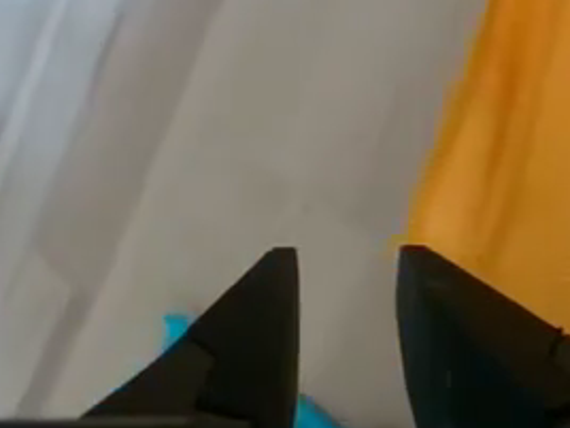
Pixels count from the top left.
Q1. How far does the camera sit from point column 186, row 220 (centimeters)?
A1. Close to 23.9 centimetres.

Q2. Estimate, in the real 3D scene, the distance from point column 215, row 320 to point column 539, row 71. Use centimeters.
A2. 12.8 centimetres or so.

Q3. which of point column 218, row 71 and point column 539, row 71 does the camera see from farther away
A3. Point column 218, row 71 is farther.

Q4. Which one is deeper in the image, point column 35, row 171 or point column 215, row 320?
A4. It would be point column 35, row 171.

